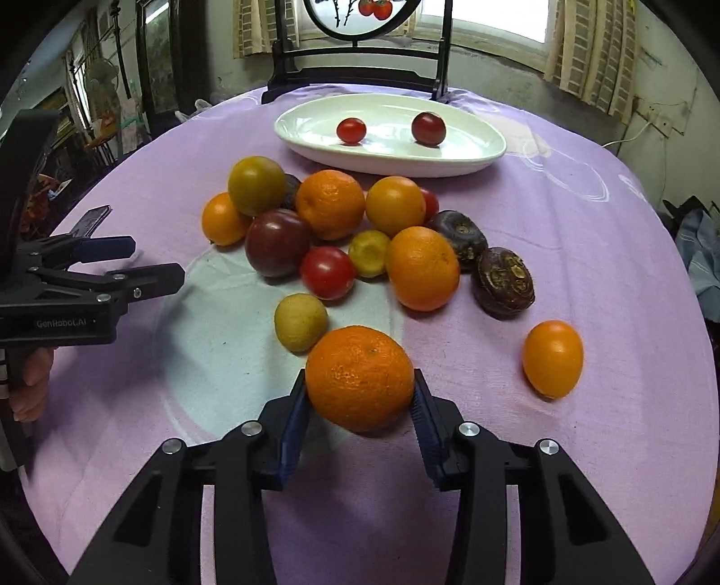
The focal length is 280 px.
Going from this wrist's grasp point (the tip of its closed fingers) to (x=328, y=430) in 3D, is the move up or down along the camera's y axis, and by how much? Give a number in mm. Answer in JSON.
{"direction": "down", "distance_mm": 19}

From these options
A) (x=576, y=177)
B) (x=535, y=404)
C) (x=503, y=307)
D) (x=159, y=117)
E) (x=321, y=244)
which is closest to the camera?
(x=535, y=404)

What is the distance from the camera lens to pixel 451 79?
2.473 feet

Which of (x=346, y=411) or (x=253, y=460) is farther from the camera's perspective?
(x=346, y=411)

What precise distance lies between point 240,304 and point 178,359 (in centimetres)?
5.0

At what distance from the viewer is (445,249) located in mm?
134

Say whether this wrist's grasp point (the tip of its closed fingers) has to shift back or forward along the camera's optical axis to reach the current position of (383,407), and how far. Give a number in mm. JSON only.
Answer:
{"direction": "back", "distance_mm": 33}

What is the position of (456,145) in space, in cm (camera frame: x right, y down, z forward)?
(11.0, -18.7, 26.9)

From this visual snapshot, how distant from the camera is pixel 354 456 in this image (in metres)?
0.108

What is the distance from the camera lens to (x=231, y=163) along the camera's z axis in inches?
10.19

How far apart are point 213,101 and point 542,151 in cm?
167.3

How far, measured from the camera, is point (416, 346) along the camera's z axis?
138 mm

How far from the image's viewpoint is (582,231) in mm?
194

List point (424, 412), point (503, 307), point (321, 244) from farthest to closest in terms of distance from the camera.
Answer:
point (321, 244), point (503, 307), point (424, 412)

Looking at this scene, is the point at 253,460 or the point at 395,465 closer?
the point at 253,460

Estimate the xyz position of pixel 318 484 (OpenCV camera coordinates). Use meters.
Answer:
(-0.018, 0.076, 0.100)

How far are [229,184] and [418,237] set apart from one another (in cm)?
11.9

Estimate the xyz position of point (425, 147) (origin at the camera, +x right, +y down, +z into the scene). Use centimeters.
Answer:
(7.0, -17.2, 26.0)

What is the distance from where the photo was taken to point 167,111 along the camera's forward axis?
40.43 inches

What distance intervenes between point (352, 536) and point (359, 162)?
0.761 feet

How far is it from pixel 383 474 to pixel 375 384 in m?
0.045

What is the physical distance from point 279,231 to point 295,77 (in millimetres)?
556

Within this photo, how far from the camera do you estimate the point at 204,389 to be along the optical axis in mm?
122

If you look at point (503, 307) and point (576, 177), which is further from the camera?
point (576, 177)

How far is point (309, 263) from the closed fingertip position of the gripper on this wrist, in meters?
0.067

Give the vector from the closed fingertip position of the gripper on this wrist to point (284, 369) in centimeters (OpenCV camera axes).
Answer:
(-3.9, -0.6, 0.2)

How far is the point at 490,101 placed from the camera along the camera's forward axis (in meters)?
0.410
